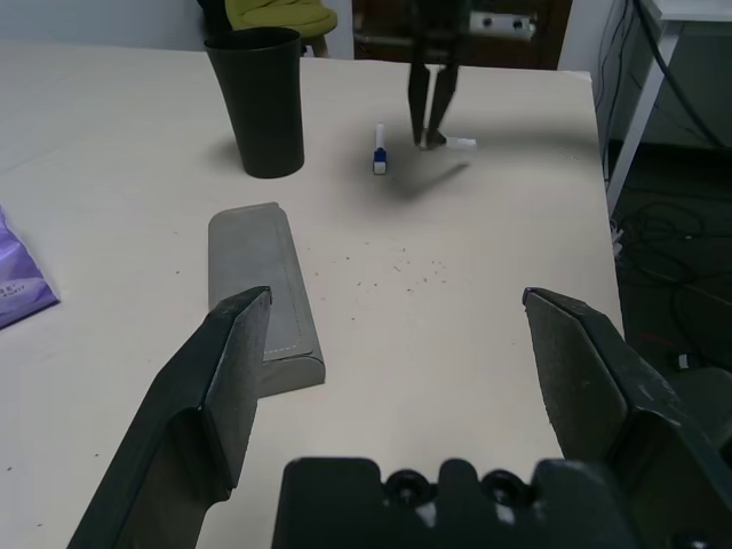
At what distance from the camera does the spot at (176, 191) appear?
0.415 metres
Need depth of the spot at (318, 453) from the camera.
0.212 metres
So which is further, the spot at (246, 156) or the spot at (66, 34)?
the spot at (66, 34)
What's the depth to the spot at (276, 301)?
0.256 metres
For this image, determine the depth of the spot at (500, 283).
0.299 metres
Now find how far the spot at (318, 453) is from the spot at (276, 301).
0.087 metres
How far is the spot at (445, 420) from me, looking through this camera?
0.222 metres
